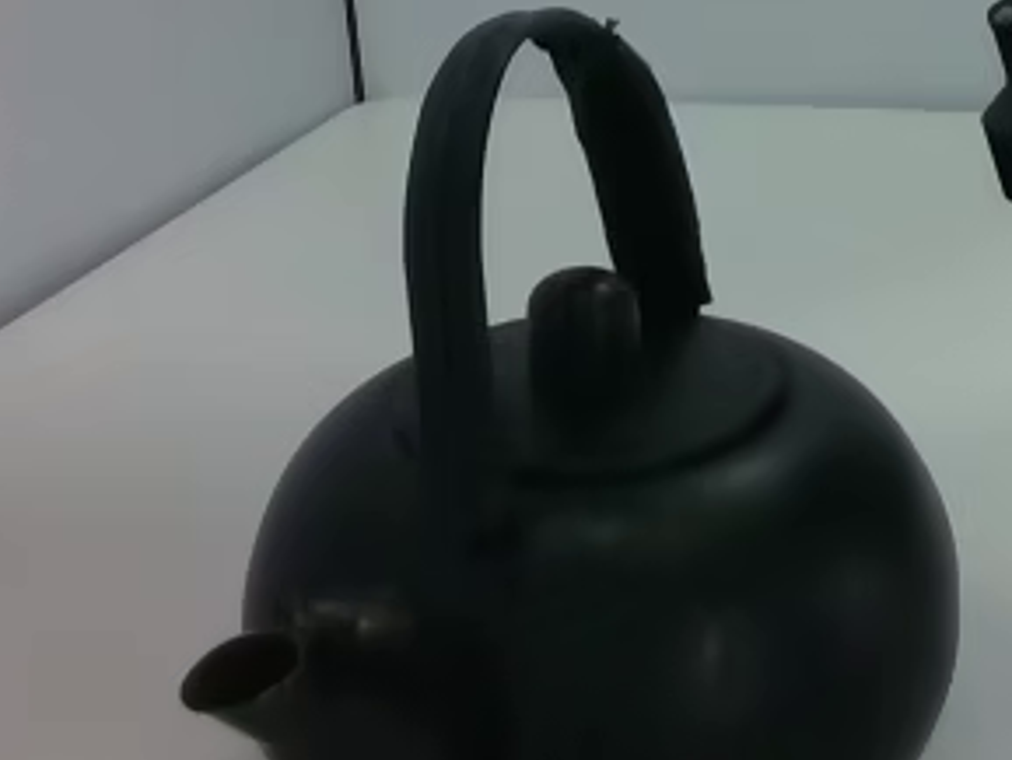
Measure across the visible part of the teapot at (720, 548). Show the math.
Physical size ≈ 12.1 cm
Edges: (350, 396), (952, 644)
Size in pixels = sqrt((952 - 350)^2 + (644 - 396)^2) = 651 px
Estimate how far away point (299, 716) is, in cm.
35.9
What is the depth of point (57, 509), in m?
0.56
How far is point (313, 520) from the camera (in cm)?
37.6
